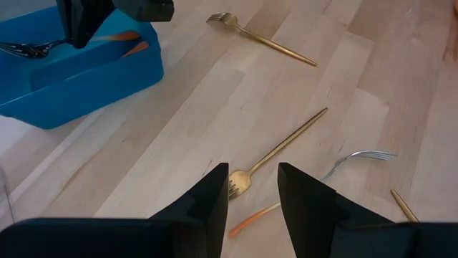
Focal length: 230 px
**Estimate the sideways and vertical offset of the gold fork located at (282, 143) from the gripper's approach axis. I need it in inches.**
right 2.0, down 2.1

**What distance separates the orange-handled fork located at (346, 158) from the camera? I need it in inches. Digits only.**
10.5

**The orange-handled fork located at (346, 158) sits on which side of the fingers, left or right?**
right

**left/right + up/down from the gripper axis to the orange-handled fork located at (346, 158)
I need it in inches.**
right 4.8, down 2.6

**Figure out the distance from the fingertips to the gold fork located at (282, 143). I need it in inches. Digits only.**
6.8

